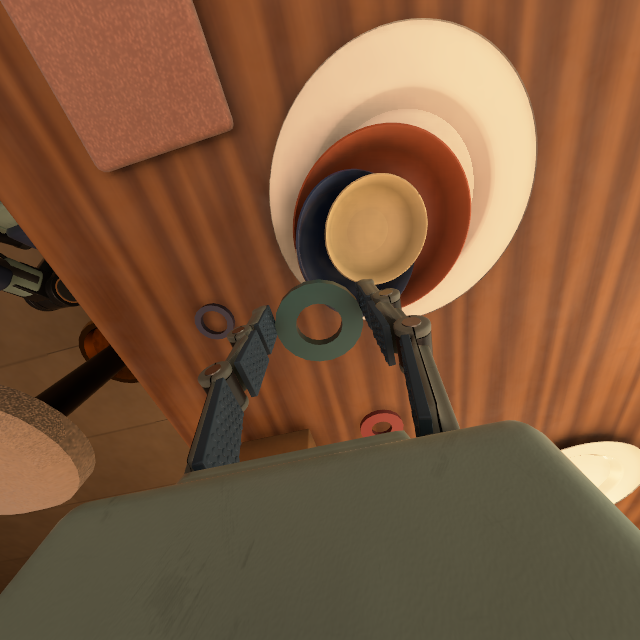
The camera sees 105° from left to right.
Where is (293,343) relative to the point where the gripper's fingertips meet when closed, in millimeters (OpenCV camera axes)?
(-18, 20, 23)

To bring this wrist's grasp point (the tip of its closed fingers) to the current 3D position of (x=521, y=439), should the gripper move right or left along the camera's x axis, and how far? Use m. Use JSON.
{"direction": "right", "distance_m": 0.035}

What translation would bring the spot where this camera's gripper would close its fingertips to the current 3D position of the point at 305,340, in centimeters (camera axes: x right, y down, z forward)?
(-0.8, 1.7, 2.3)

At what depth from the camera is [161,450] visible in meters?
1.623

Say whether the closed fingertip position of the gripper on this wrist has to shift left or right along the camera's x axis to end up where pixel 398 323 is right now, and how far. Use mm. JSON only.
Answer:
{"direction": "right", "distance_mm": 39}

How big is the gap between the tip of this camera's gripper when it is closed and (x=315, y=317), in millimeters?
168

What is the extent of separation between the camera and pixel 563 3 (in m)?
0.211

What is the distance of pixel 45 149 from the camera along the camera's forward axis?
0.817ft

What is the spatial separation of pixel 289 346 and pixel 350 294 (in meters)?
0.064

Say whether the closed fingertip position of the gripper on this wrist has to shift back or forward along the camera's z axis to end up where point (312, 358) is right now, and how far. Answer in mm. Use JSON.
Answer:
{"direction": "forward", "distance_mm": 30}

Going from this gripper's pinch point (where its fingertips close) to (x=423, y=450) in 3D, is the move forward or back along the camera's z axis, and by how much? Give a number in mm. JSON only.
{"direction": "back", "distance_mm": 130}

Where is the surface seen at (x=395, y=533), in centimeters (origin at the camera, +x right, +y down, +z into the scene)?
(1.0, 2.8, 3.2)

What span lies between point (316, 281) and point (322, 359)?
0.066 meters

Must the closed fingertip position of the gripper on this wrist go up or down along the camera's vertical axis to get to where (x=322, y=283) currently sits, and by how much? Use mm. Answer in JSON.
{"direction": "up", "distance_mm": 25}

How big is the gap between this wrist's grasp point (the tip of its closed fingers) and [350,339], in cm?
3.9

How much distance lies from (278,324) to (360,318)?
6.3 cm

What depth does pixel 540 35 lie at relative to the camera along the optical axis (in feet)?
0.719

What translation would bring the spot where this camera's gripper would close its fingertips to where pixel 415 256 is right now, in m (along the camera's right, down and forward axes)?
(0.099, -0.063, 0.074)

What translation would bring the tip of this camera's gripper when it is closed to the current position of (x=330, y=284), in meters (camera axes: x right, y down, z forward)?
(0.011, -0.024, 0.002)

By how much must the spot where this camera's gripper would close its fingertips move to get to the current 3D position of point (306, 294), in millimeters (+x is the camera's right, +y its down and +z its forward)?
(-7, -17, 5)
